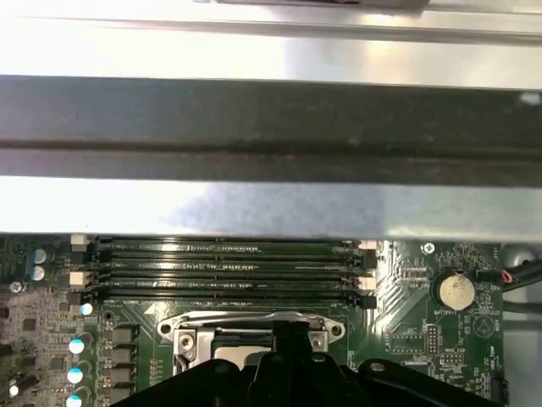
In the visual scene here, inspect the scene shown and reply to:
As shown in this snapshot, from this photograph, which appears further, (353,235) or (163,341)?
(163,341)

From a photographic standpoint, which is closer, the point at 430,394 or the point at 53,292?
the point at 430,394

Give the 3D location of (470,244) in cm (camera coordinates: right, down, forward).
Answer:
(11.5, 2.1, 19.1)

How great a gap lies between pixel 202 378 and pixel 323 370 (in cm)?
3.8

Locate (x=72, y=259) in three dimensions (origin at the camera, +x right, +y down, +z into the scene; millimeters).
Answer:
(-100, 27, 169)

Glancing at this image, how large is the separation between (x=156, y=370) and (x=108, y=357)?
0.027 metres

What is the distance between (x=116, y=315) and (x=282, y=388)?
12.6cm

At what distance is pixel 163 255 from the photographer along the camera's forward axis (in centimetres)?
18.4

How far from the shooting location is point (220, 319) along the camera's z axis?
0.599 ft

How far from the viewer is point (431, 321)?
18.8 centimetres

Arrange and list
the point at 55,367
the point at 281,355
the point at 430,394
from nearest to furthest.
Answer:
the point at 430,394 < the point at 281,355 < the point at 55,367

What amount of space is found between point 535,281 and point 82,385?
0.878 feet

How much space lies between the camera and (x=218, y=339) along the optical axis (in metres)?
0.179

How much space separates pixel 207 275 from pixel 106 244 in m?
0.057

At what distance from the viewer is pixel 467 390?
7.33 inches

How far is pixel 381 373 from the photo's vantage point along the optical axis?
10.3cm

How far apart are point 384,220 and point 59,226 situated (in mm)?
114

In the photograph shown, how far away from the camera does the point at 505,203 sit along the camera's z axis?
129mm

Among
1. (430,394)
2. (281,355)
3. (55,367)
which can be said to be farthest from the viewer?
(55,367)

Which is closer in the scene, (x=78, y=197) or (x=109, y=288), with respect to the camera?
(x=78, y=197)

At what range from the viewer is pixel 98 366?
0.181m

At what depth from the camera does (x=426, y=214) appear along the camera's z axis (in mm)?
129

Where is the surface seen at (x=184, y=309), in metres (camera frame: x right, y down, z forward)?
(-0.046, 0.056, 0.184)
